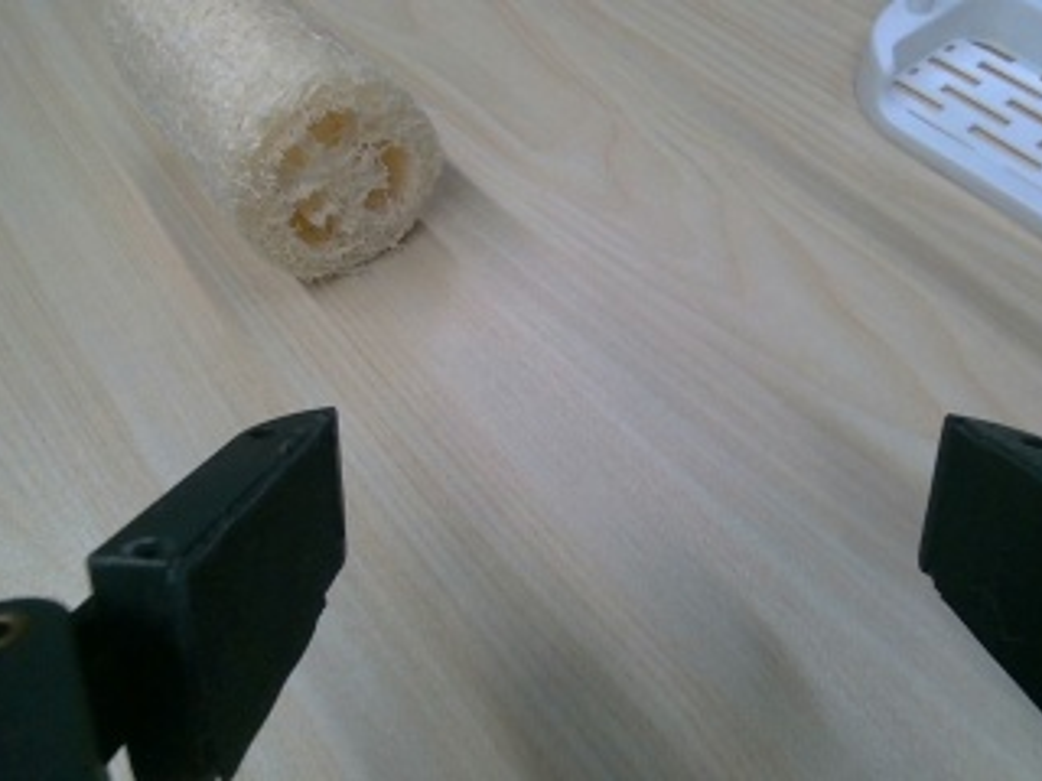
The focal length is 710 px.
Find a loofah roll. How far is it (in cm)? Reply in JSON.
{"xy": [307, 138], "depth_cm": 14.1}
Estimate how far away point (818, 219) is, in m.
0.18
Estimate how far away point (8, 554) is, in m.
0.14
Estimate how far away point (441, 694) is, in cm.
12.5
